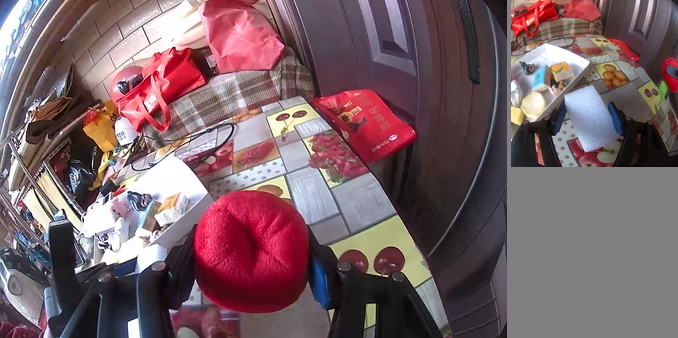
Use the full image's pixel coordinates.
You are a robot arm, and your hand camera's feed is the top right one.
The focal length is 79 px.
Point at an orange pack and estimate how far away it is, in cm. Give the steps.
Pixel: (561, 70)
Edges: (552, 74), (571, 67)
Apparent size = √((571 - 552)² + (74 - 67)²) = 20 px
True size ≈ 5.2 cm
Depth = focal length · true size / apparent size = 79 · 5.2 / 20 = 20.5 cm
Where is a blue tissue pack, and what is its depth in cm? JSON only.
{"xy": [539, 78], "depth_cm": 17.9}
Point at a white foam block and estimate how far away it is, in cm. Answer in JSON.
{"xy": [589, 115], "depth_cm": 9.7}
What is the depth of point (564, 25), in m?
0.475
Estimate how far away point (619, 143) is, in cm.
13.6
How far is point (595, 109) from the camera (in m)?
0.101
